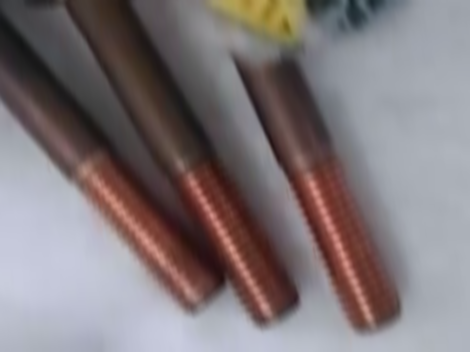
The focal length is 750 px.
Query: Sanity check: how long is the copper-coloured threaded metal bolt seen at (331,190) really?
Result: 1.8 inches
